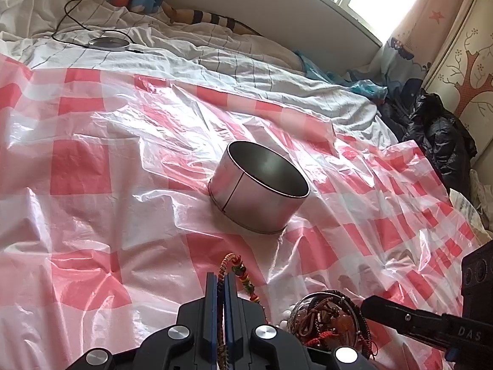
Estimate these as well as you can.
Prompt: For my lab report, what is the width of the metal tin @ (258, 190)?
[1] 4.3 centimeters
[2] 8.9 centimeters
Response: 2

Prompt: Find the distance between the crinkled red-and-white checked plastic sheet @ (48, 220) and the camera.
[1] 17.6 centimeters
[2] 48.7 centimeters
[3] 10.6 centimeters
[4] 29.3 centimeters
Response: 1

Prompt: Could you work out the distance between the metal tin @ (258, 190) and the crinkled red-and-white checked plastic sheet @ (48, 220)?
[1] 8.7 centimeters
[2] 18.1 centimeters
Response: 2

